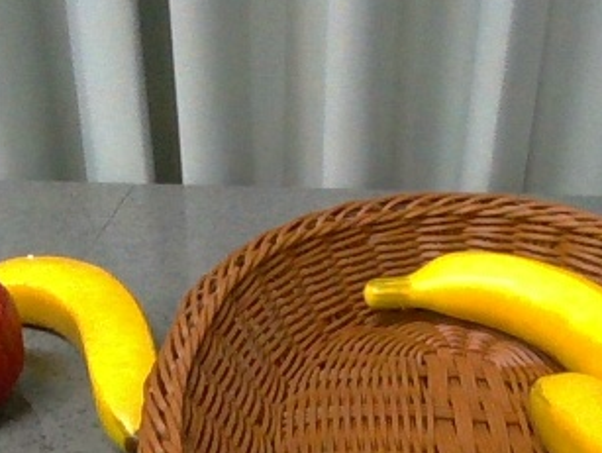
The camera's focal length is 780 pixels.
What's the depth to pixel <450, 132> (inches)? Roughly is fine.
Depth: 26 inches.

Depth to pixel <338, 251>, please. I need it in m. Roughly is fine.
0.40 meters.

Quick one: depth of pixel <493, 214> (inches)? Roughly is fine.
That's 16 inches.

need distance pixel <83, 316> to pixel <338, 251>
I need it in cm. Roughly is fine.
Best guess: 13 centimeters.

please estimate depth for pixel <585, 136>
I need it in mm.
Roughly 654 millimeters from the viewpoint.

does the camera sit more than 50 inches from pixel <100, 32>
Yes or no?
no

